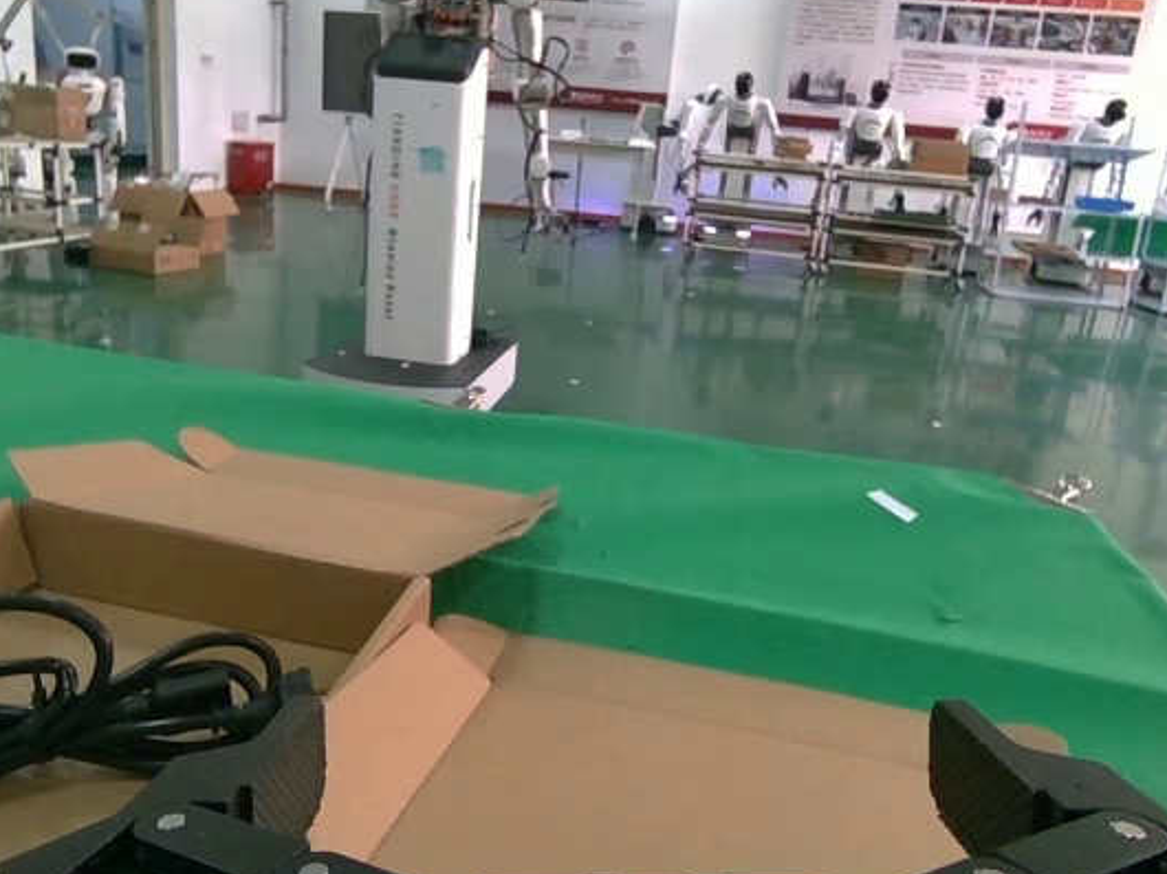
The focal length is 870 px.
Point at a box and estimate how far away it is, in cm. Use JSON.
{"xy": [936, 157], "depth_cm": 560.6}
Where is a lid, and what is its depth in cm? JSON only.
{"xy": [304, 509], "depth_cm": 57.4}
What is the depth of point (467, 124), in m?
2.50
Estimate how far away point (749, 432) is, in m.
3.00
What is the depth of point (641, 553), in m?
0.57
